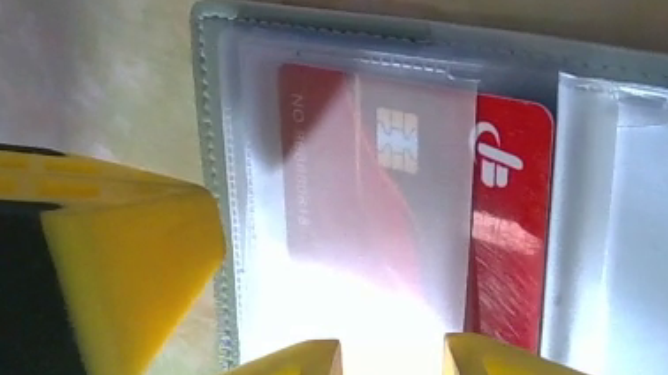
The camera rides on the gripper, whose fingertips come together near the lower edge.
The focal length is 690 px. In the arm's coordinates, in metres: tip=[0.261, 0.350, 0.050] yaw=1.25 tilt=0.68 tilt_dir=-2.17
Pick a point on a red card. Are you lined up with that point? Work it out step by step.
Red card: pixel (371, 179)
Going straight down, the gripper lands at: (500, 278)
Gap right in the picture ≈ -0.027 m
Gap up in the picture ≈ 0.012 m
Picture right, in the arm's axes = (cos(yaw), sin(yaw)) = (cos(1.25), sin(1.25)) = (0.315, 0.949)
Picture up, in the arm's axes = (-sin(yaw), cos(yaw)) = (-0.949, 0.315)
Move = gap right × picture right + gap up × picture up = -0.027 × (0.315, 0.949) + 0.012 × (-0.949, 0.315) = (-0.020, -0.022) m
Goal = tip + move = (0.261, 0.350) + (-0.020, -0.022) = (0.241, 0.328) m
Length of the move = √((-0.020)² + (-0.022)²) = 0.030 m
Lined up (within 0.02 m)? 0.030 ≥ 0.02, so no
